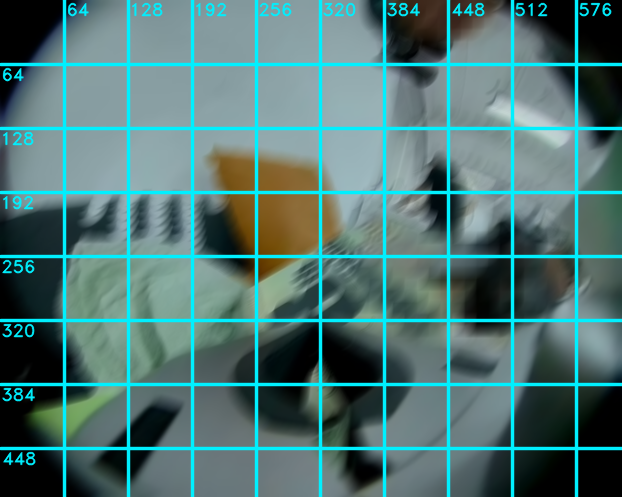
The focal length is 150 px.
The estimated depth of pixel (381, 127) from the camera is 85 centimetres.
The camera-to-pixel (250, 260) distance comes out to 32 centimetres.
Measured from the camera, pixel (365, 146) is 79 centimetres away.
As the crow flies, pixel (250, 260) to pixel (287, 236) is 10 centimetres.
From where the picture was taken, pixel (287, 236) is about 32 centimetres away.
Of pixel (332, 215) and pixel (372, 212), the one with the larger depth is pixel (372, 212).
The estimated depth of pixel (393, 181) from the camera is 230 centimetres.
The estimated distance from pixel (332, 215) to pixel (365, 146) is 67 centimetres.
